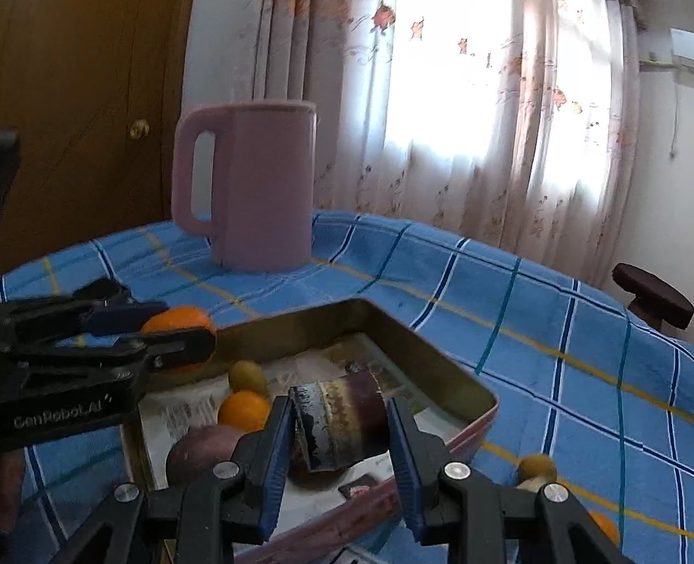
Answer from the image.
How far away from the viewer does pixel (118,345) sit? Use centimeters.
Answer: 11 cm.
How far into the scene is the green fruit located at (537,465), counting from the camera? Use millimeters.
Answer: I'd say 155 mm.
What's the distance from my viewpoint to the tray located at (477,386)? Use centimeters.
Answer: It's 19 cm away.
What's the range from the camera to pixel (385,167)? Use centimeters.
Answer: Close to 109 cm.
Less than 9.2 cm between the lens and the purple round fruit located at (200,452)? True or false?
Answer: False
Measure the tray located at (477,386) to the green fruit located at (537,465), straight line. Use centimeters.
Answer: I get 7 cm.
